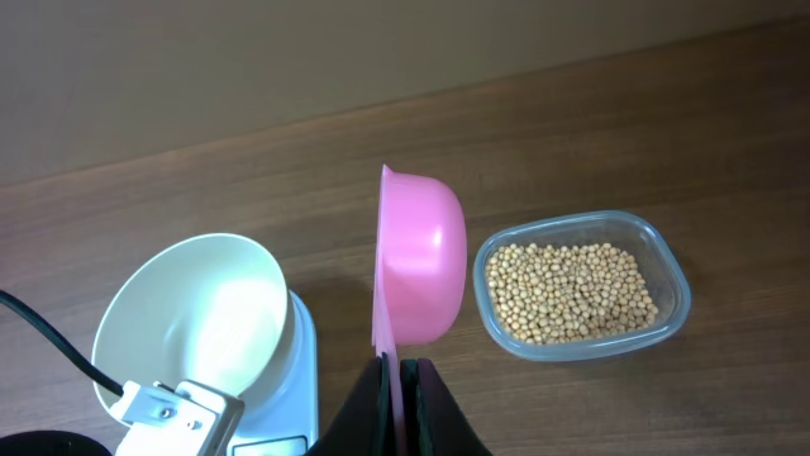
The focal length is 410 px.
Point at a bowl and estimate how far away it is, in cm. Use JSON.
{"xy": [614, 227], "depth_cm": 36.6}
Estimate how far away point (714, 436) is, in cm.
32.4
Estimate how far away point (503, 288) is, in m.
0.348
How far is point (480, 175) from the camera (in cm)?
50.0
